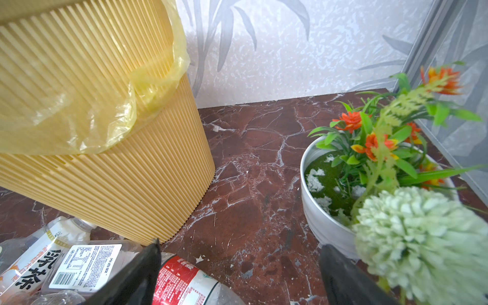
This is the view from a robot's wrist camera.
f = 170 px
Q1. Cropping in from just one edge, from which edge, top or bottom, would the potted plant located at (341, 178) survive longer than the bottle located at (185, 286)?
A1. bottom

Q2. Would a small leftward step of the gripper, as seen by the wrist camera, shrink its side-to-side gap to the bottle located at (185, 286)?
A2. yes

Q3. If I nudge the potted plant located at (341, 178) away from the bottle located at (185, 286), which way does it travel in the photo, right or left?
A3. right

